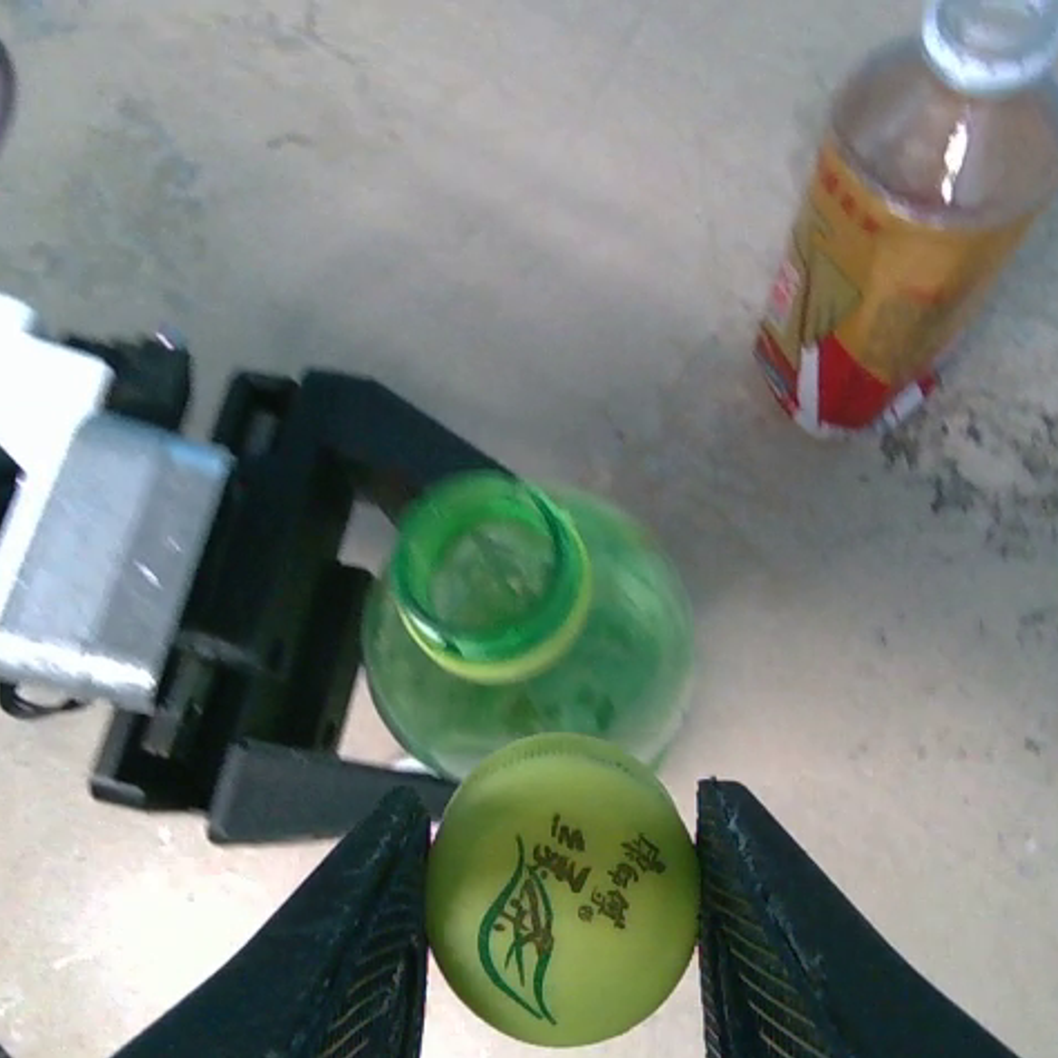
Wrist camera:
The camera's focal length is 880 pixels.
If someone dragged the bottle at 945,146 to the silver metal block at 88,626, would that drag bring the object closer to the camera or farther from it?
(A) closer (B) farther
(A) closer
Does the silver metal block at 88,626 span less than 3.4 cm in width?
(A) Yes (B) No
(A) Yes
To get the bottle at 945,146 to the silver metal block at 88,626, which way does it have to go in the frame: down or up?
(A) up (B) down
(B) down
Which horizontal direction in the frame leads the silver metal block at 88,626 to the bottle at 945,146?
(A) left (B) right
(B) right
